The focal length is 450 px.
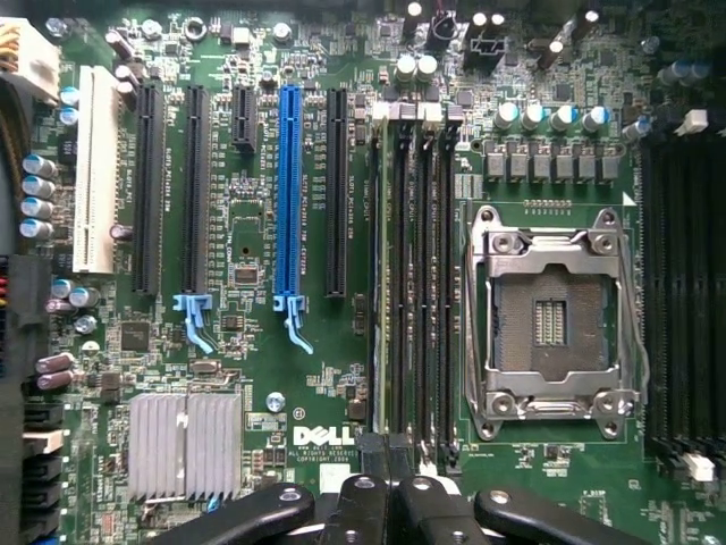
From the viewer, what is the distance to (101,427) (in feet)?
0.64

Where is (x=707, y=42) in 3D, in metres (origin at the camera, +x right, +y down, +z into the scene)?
(0.165, -0.112, 0.211)

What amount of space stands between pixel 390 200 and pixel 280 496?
14.1 cm

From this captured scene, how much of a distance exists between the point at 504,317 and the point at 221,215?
134 millimetres

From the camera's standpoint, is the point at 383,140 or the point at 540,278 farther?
the point at 540,278

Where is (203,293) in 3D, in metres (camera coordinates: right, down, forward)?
(-0.069, 0.007, 0.195)

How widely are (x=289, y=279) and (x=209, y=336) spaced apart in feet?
0.15

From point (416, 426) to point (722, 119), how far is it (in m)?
0.19

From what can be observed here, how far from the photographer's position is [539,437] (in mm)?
200

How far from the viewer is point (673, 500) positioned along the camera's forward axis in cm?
20.2

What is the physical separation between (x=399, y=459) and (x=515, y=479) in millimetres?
108

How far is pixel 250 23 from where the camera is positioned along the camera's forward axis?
0.20 meters

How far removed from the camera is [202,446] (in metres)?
0.19

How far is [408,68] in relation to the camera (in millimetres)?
196

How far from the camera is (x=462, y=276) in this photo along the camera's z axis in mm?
201

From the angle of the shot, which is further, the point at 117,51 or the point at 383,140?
the point at 117,51

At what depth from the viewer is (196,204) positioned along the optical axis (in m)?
0.19

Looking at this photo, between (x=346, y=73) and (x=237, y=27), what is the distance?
0.175 feet

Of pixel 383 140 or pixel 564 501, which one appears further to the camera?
pixel 564 501

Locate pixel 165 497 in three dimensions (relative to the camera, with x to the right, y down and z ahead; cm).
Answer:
(-8.3, 9.3, 18.7)

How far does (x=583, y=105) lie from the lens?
20.7 centimetres
